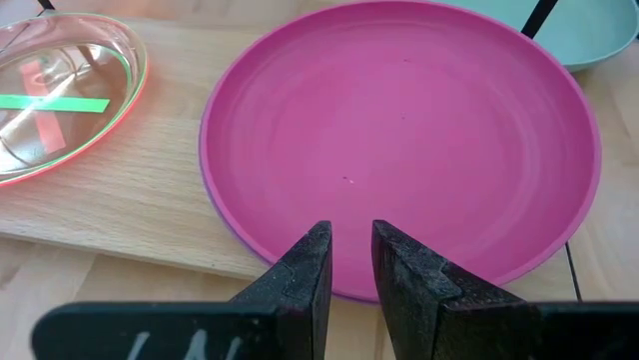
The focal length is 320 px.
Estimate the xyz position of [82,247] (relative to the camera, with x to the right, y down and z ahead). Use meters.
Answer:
(-0.134, 0.036, 0.179)

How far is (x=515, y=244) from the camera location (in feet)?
0.474

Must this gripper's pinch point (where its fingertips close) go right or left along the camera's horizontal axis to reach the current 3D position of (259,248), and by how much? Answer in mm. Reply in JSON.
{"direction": "left", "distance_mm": 37}

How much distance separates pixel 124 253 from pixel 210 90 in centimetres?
12.2

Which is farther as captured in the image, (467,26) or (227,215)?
(467,26)

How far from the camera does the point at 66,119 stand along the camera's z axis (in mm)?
219

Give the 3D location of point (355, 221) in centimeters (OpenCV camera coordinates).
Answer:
(1.7, 1.9, 16.3)

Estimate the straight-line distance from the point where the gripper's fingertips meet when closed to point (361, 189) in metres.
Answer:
0.066

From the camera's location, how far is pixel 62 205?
0.187 meters

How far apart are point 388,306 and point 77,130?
0.232 m

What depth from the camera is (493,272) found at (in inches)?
5.38

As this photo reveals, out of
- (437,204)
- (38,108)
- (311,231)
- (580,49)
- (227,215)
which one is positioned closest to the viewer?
(311,231)

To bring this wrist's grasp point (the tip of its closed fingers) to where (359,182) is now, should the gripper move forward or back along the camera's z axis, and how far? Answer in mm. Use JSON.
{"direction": "forward", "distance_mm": 66}

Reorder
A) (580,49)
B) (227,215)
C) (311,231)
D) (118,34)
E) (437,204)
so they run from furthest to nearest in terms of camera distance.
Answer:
(580,49) → (118,34) → (437,204) → (227,215) → (311,231)

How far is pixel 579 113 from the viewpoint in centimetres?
16.0

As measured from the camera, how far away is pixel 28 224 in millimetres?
182

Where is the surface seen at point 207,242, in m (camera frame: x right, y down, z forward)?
(-0.062, 0.032, 0.174)

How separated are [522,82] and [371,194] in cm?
11.0

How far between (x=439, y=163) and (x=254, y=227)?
0.106 metres

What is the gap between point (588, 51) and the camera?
28.2 centimetres

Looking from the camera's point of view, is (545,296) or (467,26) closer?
(545,296)

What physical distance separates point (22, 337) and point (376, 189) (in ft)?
0.729

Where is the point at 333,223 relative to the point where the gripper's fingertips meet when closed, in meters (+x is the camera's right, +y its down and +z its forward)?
(-0.004, 0.001, 0.053)

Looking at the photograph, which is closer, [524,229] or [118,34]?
[524,229]

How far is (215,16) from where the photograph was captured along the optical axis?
1.143 ft

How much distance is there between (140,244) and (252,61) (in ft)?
0.418

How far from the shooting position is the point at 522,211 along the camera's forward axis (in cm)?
15.6
